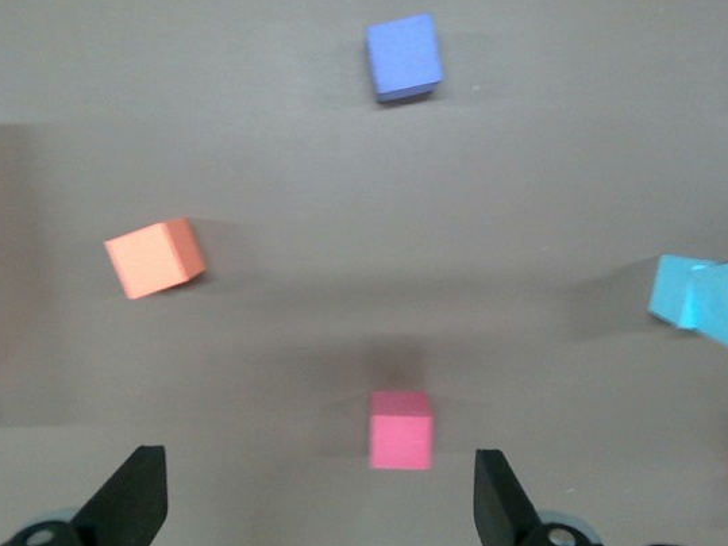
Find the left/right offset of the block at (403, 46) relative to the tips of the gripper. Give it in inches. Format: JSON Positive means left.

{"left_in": -2.0}

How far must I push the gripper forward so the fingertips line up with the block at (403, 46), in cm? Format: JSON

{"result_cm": 31.0}

